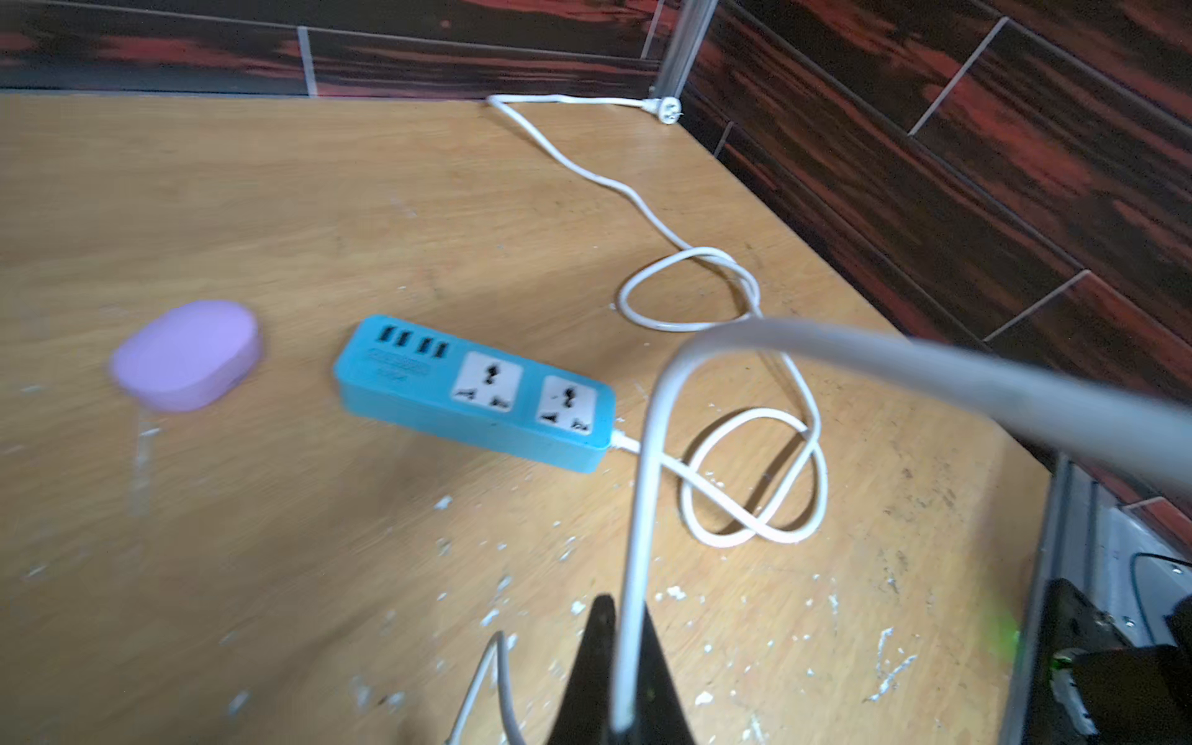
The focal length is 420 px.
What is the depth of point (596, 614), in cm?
8.7
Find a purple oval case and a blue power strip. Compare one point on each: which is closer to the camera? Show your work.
Purple oval case: pixel (187, 355), depth ≈ 20.8 cm
Blue power strip: pixel (473, 389), depth ≈ 24.3 cm
Depths: 20.8 < 24.3
Closer: purple oval case
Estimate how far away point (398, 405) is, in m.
0.233
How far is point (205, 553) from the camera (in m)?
0.187
